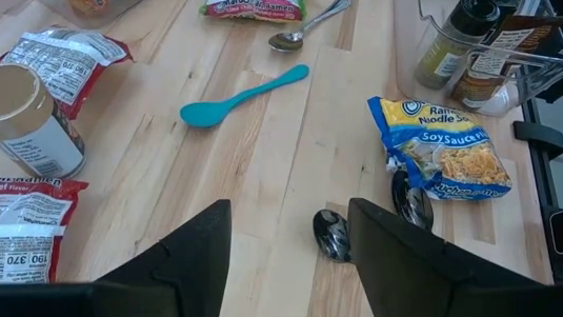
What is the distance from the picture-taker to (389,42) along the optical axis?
0.49 metres

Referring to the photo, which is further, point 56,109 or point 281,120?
point 281,120

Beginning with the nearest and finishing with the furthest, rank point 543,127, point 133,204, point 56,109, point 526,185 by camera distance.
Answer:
point 56,109
point 133,204
point 526,185
point 543,127

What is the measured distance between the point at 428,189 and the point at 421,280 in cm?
30.5

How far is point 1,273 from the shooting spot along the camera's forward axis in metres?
0.25

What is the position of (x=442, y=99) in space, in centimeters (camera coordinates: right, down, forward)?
(20.5, -7.5, 44.3)

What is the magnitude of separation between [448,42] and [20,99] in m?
0.42

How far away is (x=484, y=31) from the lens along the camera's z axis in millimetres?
368

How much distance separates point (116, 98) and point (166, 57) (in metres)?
0.09

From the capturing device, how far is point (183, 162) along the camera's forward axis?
35.7 cm

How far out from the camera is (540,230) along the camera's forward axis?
0.37m

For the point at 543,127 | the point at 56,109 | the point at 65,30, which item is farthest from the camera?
the point at 543,127

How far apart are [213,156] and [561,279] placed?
0.37m

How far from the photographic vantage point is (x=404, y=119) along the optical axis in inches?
14.44

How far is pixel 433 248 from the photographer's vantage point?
7.3cm

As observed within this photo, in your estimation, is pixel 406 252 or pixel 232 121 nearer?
pixel 406 252

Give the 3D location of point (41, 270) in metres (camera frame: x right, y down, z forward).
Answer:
(-0.191, 0.089, 0.260)

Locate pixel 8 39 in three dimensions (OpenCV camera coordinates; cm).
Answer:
(-34.5, -15.0, 40.7)

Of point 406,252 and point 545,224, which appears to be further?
point 545,224

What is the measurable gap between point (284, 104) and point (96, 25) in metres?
0.27

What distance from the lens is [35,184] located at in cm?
29.2

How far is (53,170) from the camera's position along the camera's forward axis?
0.992 ft

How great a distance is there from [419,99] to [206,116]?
26.8 cm
